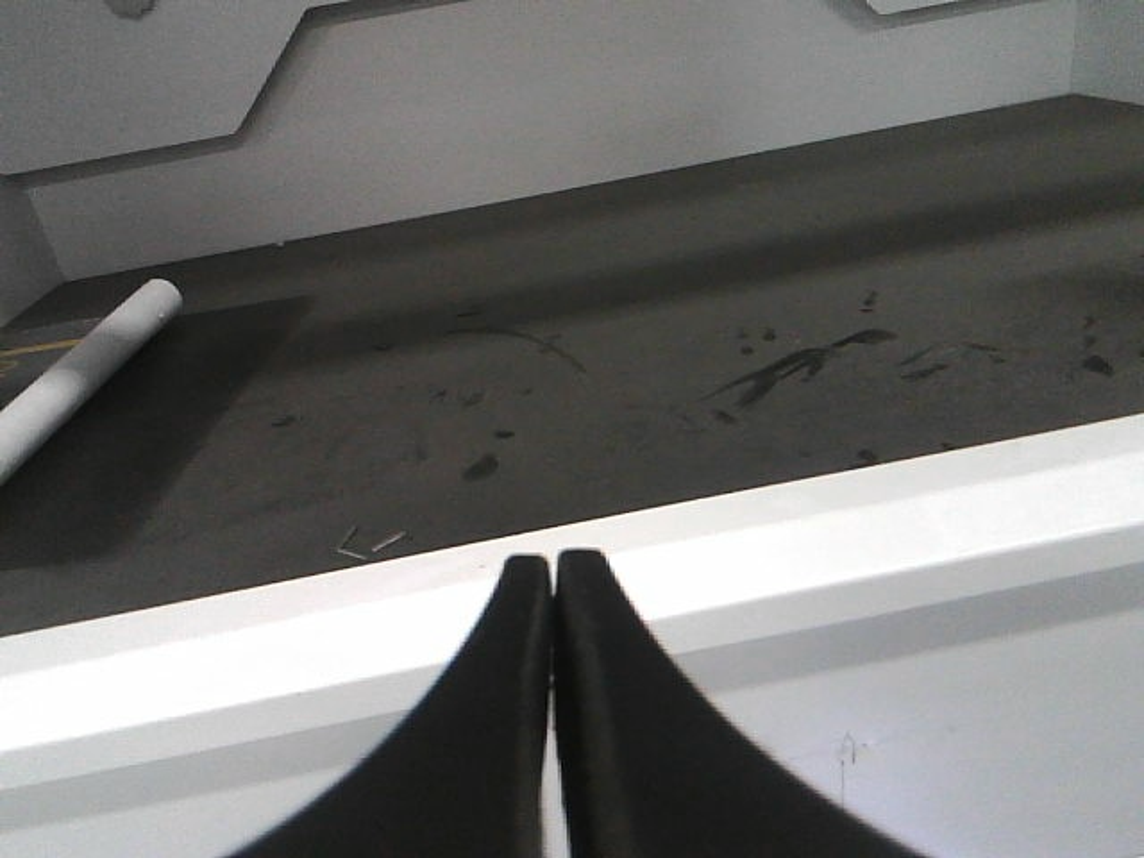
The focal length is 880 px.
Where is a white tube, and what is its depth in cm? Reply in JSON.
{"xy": [49, 401], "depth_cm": 60.5}
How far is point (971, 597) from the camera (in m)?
0.345
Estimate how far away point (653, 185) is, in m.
1.009
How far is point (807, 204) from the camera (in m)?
0.830
